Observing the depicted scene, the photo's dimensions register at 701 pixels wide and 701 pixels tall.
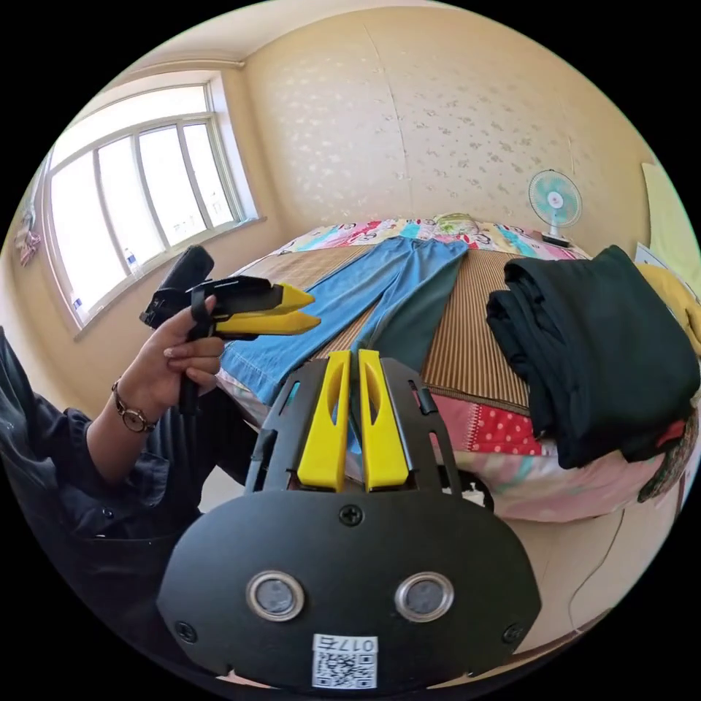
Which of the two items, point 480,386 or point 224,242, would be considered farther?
point 224,242

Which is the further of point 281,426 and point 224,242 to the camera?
point 224,242

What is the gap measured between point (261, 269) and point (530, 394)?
1168 mm

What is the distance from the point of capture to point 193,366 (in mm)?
165

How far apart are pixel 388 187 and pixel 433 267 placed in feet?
3.886

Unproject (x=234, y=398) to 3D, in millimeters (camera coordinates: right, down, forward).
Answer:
(-283, 101, 464)

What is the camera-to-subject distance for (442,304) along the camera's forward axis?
1.329 ft

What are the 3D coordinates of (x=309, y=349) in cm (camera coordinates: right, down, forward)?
(-6.7, -1.5, 36.3)

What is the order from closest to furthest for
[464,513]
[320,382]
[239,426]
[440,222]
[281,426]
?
1. [464,513]
2. [281,426]
3. [320,382]
4. [239,426]
5. [440,222]

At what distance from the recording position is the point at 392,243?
827 millimetres

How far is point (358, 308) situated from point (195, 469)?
51.6cm

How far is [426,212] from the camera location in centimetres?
124.2

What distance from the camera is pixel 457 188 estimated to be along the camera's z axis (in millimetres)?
1012

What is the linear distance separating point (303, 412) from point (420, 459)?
0.048 m

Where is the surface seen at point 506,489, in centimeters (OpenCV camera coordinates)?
(22.3, 18.5, 20.0)

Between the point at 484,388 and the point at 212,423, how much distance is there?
1.868 feet

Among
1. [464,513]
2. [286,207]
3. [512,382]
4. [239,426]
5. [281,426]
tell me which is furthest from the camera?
[286,207]

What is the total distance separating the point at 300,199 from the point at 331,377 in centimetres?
209.7

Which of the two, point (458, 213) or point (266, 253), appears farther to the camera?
point (266, 253)

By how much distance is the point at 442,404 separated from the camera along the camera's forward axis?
0.809 ft

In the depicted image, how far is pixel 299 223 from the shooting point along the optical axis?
5.654ft

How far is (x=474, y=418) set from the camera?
8.90 inches

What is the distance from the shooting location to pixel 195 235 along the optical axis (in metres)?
1.209
